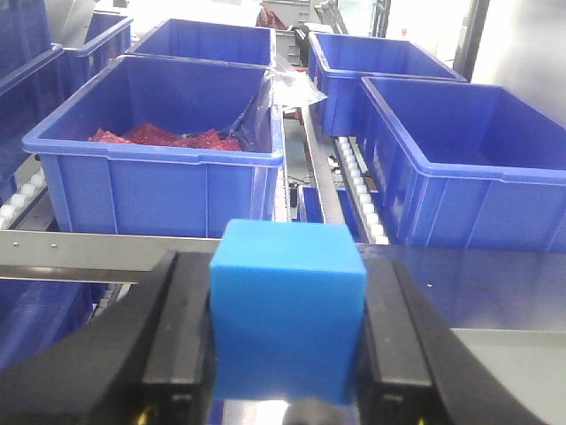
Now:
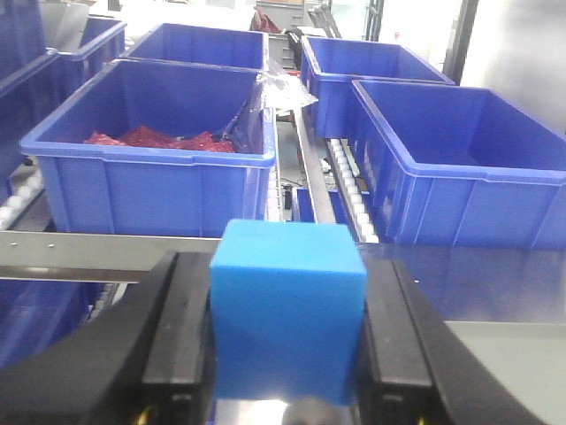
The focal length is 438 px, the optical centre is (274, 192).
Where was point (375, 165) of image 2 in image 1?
[385, 163]
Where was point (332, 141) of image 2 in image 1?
[341, 139]
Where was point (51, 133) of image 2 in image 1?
[55, 130]
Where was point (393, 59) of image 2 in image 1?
[403, 56]
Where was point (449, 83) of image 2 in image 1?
[461, 80]
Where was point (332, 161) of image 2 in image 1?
[341, 159]
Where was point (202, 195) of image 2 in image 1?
[208, 194]
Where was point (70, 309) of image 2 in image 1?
[74, 308]
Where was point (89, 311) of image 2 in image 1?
[93, 310]
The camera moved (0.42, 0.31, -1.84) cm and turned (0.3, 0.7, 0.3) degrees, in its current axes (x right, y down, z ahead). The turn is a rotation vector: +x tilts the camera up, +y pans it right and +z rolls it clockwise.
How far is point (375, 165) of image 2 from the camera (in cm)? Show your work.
In image 1: (385, 163)
Lens distortion: small
With the camera's turn undone = (385, 163) rotated by (-0.3, -0.7, -0.3) degrees = (379, 165)
Shift in x = 379 - 375 = 4 px, too small to triangulate
Estimated depth ~ 84.7 cm
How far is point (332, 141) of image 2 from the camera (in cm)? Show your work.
In image 1: (341, 139)
Lens distortion: small
With the camera's turn undone = (341, 139) rotated by (-0.3, -0.7, -0.3) degrees = (335, 141)
Shift in x = 335 - 332 = 3 px, too small to triangulate
Estimated depth ~ 114.4 cm
